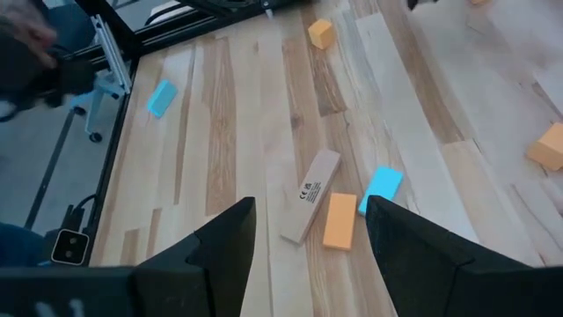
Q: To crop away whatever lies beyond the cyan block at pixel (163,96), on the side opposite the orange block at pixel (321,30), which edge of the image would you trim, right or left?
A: left
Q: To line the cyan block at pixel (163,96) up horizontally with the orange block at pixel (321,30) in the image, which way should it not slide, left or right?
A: left
